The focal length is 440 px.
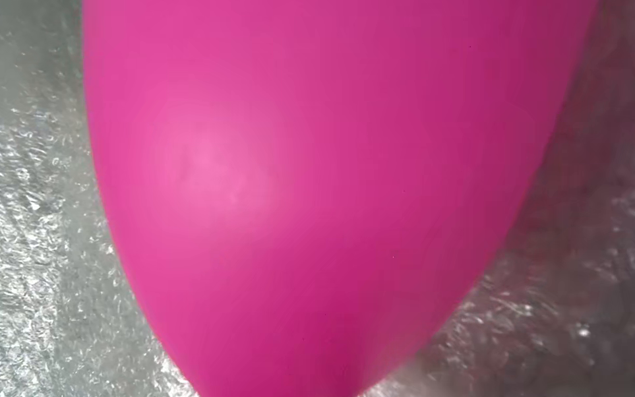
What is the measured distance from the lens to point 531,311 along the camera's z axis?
0.353 feet

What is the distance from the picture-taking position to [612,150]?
0.327 ft

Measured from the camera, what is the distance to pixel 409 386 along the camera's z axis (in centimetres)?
12.1

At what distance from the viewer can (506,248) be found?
10.9 centimetres

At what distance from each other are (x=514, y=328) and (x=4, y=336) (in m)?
0.23

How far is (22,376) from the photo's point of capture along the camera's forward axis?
208mm

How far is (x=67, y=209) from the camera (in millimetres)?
189

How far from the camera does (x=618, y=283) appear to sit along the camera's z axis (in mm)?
100

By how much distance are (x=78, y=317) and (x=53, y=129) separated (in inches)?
3.23

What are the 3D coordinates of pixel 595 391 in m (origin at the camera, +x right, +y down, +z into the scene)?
(0.059, 0.039, 0.103)

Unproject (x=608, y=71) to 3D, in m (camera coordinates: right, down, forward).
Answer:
(0.058, -0.024, 0.099)

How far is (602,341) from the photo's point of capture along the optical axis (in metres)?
0.10

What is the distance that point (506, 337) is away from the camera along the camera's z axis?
110mm

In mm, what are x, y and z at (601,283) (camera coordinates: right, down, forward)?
(59, 17, 101)

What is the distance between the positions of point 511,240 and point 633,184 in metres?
0.02
